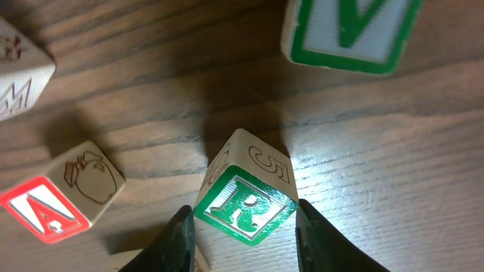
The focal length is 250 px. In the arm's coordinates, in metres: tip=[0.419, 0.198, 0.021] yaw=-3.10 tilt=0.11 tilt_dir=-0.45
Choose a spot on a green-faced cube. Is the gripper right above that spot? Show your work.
Green-faced cube: at (247, 199)
Where the gripper would land: (239, 224)
Gap right in the picture ≈ 0.003 m
Gap up in the picture ≈ 0.013 m
Picture right, in the arm's axes = (cos(yaw), sin(yaw)) = (cos(-3.10), sin(-3.10)) = (-0.999, -0.042)
Picture up, in the arm's axes = (-sin(yaw), cos(yaw)) = (0.042, -0.999)
Move = gap right * picture right + gap up * picture up = 0.003 * (-0.999, -0.042) + 0.013 * (0.042, -0.999) = (-0.002, -0.013) m
Goal = tip + move = (0.419, 0.198) + (-0.002, -0.013) = (0.417, 0.185) m
Distance to move = sqrt((-0.002)^2 + (-0.013)^2) = 0.013 m
Lined up (within 0.02 m)? 0.013 < 0.02, so yes
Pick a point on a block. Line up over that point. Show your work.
Block: at (57, 202)
Where the gripper would land: (239, 224)
Gap right in the picture ≈ -0.073 m
Gap up in the picture ≈ 0.005 m
Picture right, in the arm's axes = (cos(yaw), sin(yaw)) = (cos(-3.10), sin(-3.10)) = (-0.999, -0.042)
Picture up, in the arm's axes = (-sin(yaw), cos(yaw)) = (0.042, -0.999)
Move = gap right * picture right + gap up * picture up = -0.073 * (-0.999, -0.042) + 0.005 * (0.042, -0.999) = (0.073, -0.002) m
Goal = tip + move = (0.419, 0.198) + (0.073, -0.002) = (0.492, 0.196) m
Distance to move = sqrt(0.073^2 + (-0.002)^2) = 0.073 m
Lined up before the move (within 0.02 m)? 0.073 >= 0.02, so no
